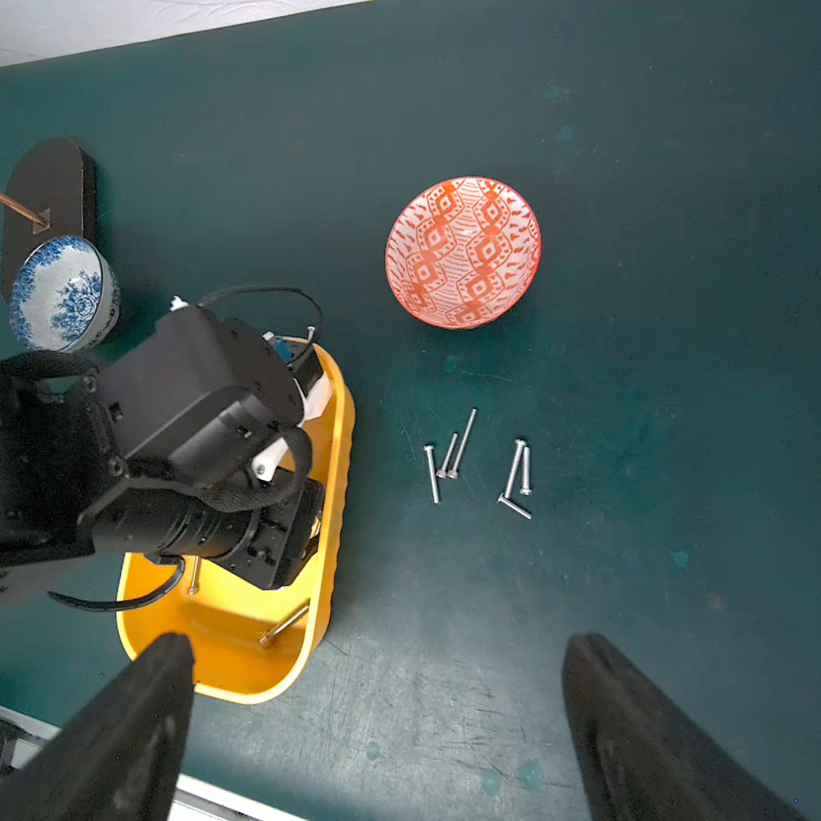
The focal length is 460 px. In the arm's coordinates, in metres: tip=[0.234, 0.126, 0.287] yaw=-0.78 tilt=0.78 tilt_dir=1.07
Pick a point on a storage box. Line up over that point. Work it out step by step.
Storage box: pixel (247, 686)
Spot straight below the gripper: (465, 578)
Error right in the image ≈ -0.159 m
Error up in the image ≈ -0.071 m
Image right, in the arm's axes = (cos(yaw), sin(yaw)) = (cos(-0.78), sin(-0.78)) = (0.711, -0.703)
Image up, in the arm's axes = (-sin(yaw), cos(yaw)) = (0.703, 0.711)
Move = error right · image right + error up · image up = -0.159 · (0.711, -0.703) + (-0.071) · (0.703, 0.711) = (-0.163, 0.061) m
New position = tip + move = (0.234, 0.126) + (-0.163, 0.061) = (0.071, 0.187) m
Distance to move = √((-0.163)² + 0.061²) = 0.174 m
Lined up already (within 0.02 m)? 0.174 ≥ 0.02, so no
